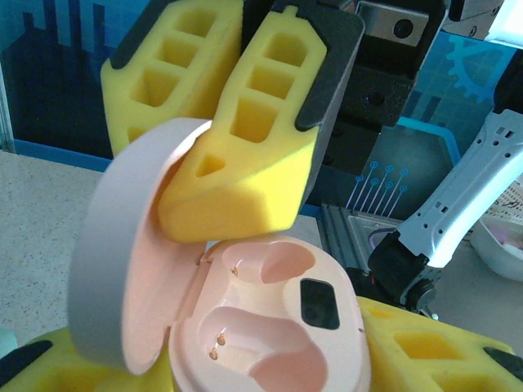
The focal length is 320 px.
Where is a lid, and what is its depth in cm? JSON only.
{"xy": [124, 301], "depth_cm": 4.7}
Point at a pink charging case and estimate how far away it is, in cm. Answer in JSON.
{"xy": [242, 318], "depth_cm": 6.6}
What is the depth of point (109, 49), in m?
0.59
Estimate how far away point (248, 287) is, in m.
0.07
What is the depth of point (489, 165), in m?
0.35
